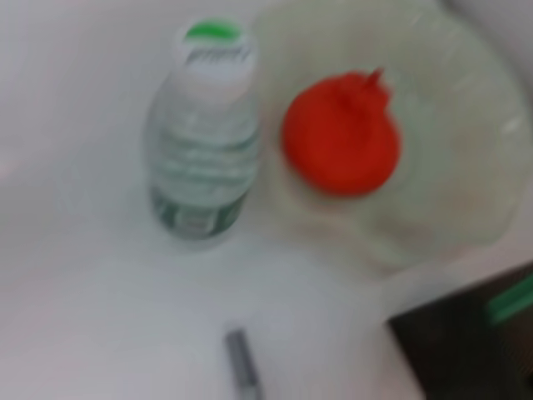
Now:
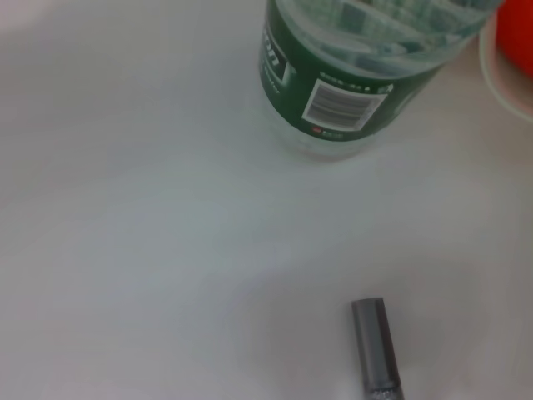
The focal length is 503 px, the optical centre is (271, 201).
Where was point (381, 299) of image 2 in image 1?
[240, 331]
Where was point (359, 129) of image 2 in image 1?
[209, 232]
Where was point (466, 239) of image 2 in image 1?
[292, 287]
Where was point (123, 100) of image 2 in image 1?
[63, 228]
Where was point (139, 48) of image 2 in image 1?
[71, 193]
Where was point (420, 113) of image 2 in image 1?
[256, 213]
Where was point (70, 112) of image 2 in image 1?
[28, 240]
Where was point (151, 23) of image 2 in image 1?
[78, 176]
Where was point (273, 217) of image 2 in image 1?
[169, 290]
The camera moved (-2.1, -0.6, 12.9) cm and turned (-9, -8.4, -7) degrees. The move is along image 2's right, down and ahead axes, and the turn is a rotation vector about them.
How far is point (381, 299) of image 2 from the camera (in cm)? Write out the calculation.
In image 1: (240, 331)
Lens distortion: small
Without the rotation = (240, 331) rotated by (9, 8.4, 7) degrees = (303, 249)
Shift in x = 303 - 381 = -78 px
Pixels from centre = 303 - 271 = 32 px
Depth = (focal length × move right - pixels from centre × move ahead) / shift = (503 × (-2.1) - 32 × 12.9) / (-78) = (-1056.3 - 412.8) / (-78) = -1469.1 / (-78) = 18.8 cm
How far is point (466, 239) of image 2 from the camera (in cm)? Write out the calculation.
In image 1: (292, 287)
Lens distortion: small
Without the rotation = (292, 287) rotated by (9, 8.4, 7) degrees = (360, 214)
Shift in x = 360 - 466 = -106 px
Pixels from centre = 360 - 271 = 89 px
Depth = (focal length × move right - pixels from centre × move ahead) / shift = (503 × (-2.1) - 89 × 12.9) / (-106) = (-1056.3 - 1148.1) / (-106) = -2204.4 / (-106) = 20.8 cm
